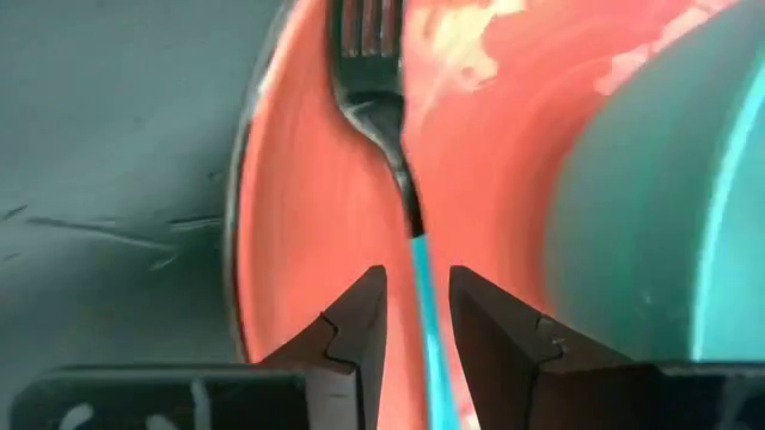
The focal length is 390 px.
<question>the 3d offset from hand to the metal fork in hand frame
I need it in metres. Round it.</question>
<answer>left: 0.02, up: 0.07 and forward: 0.02</answer>
<question>Compute the left/right, up/down and forward/back components of the move to the teal bowl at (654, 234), in the hand frame. I need it in metres. Round it.</question>
<answer>right: 0.04, up: 0.03 and back: 0.02</answer>
<question>Hey, is the teal handle within 0.1 meters of your fingertips right now? Answer yes or no.</question>
<answer>Yes</answer>
